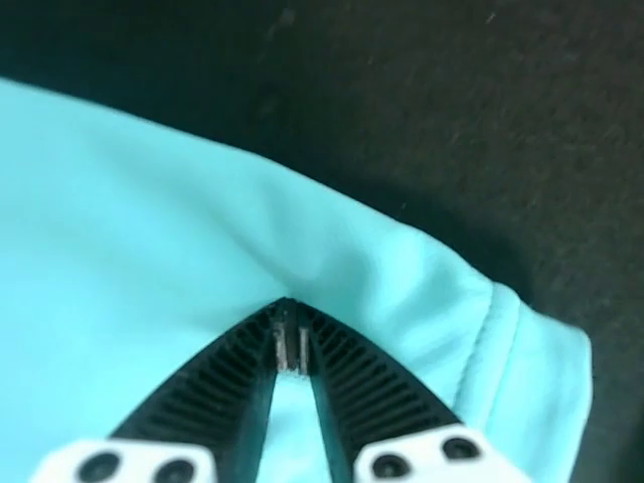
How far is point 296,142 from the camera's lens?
5.14 inches

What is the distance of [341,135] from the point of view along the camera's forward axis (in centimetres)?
13.2

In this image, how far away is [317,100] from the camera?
0.429 feet

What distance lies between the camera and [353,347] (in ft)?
0.356

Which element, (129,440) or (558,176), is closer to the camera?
(129,440)

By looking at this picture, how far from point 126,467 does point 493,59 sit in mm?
137

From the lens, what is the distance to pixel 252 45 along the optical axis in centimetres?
12.7

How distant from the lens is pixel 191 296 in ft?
0.433

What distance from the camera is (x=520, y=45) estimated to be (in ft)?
0.451

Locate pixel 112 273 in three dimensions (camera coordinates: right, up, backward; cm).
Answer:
(-6.3, -0.9, -12.9)

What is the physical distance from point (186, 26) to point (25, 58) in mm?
43

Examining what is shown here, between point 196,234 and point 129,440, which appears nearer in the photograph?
point 129,440

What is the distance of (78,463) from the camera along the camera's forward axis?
71 millimetres

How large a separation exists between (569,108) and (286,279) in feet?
0.332

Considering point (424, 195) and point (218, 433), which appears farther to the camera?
point (424, 195)

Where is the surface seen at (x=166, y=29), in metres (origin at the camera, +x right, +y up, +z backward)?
(-0.045, 0.057, -0.123)

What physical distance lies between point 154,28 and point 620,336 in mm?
169

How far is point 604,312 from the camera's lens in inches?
5.78

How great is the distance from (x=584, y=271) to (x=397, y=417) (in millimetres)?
91

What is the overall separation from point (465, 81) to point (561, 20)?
0.037 m

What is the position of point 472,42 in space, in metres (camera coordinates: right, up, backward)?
(0.041, 0.059, -0.135)
